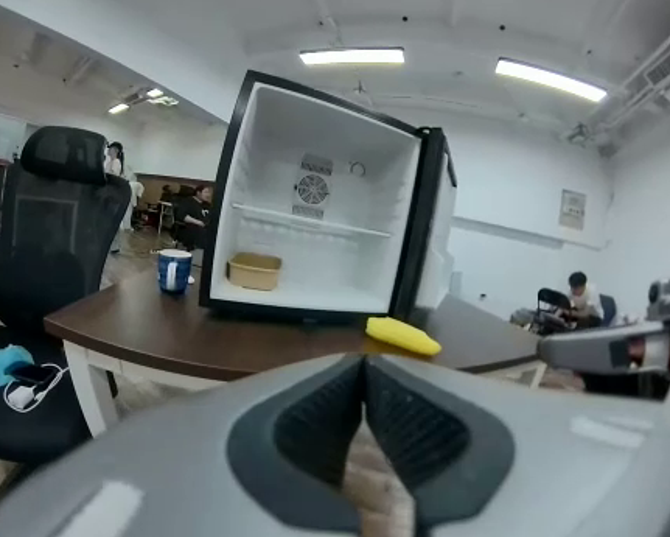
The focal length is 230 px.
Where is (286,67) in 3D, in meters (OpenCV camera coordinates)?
(-0.833, -3.125, 2.909)

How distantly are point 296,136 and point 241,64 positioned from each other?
3.718m

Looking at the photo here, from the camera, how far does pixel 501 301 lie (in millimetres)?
3076

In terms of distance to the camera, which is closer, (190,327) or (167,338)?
(167,338)

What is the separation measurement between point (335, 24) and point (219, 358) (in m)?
3.414

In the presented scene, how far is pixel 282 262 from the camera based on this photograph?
632mm

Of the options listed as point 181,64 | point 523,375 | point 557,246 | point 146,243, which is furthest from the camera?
point 146,243

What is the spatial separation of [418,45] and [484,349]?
3.291 m

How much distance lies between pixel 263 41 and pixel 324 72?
1024 millimetres

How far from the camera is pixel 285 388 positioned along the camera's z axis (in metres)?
0.077

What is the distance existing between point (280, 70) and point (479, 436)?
447.0 centimetres

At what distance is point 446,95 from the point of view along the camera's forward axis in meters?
2.710

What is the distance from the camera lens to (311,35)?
218.8 cm

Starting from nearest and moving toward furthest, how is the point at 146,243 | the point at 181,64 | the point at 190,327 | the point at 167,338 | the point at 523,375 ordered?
the point at 167,338, the point at 190,327, the point at 523,375, the point at 181,64, the point at 146,243

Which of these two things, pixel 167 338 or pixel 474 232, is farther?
pixel 474 232

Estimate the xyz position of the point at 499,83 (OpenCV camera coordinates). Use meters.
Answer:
(2.173, -2.426, 2.099)

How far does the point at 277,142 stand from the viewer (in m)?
0.587

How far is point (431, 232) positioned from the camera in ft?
1.630

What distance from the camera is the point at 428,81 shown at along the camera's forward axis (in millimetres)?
2565

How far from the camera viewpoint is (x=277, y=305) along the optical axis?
0.477 m

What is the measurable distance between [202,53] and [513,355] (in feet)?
13.137

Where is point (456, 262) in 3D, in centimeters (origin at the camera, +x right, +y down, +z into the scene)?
(180.9, -6.5, 324.8)

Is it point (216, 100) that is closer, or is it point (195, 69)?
point (195, 69)
